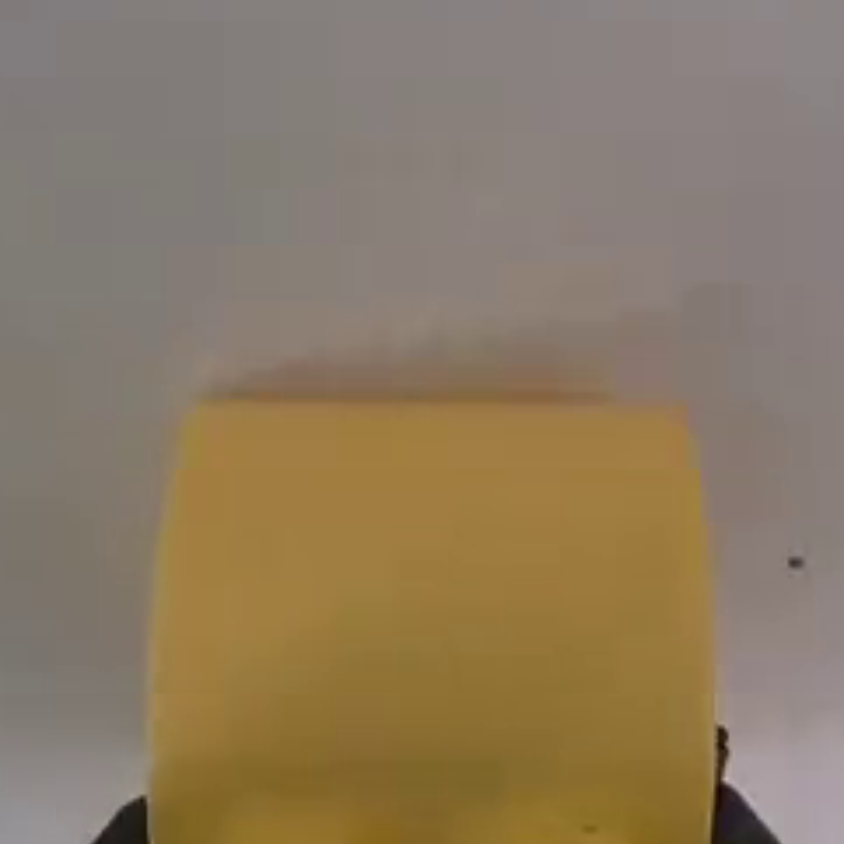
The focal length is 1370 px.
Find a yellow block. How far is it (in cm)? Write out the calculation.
Location: (436, 618)
Opposite edges: (152, 800), (709, 800)
Span in the image = 709 - 152 = 557 px
Actual span ≈ 3.2 cm
Depth = focal length * actual span / span in the image = 1370 * 3.2 / 557 = 7.9 cm
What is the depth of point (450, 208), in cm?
8.5
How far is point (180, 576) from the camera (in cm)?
8.1
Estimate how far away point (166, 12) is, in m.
0.075
